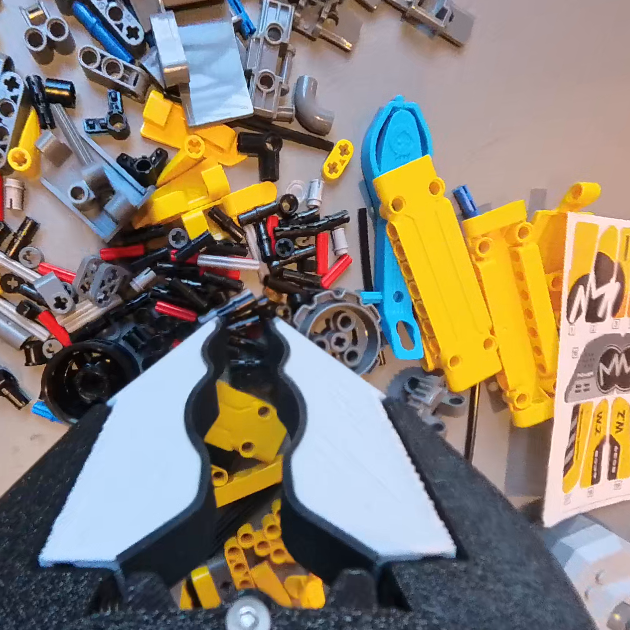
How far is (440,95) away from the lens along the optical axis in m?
0.185

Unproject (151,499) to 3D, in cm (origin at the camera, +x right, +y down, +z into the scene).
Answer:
(-3.0, 3.3, 6.4)

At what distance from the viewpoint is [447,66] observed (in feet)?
0.609

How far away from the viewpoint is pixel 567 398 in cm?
18.2

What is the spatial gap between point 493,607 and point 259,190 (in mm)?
141

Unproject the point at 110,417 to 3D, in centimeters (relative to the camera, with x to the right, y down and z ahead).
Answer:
(-4.7, 2.4, 8.1)

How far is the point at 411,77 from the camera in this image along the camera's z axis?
181 millimetres

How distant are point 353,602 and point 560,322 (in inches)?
6.23

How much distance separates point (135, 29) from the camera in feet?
0.466

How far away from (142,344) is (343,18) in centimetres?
14.3

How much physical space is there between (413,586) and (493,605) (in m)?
0.011

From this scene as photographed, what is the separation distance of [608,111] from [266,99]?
15.0 cm

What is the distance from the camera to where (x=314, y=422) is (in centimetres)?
8.9

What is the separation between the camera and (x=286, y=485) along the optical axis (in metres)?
0.072

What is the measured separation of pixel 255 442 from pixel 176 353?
6.3 cm

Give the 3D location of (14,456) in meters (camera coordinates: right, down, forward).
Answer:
(-0.118, 0.056, 0.133)

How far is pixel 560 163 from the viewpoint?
20.2 cm

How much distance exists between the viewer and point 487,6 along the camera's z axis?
0.190 meters
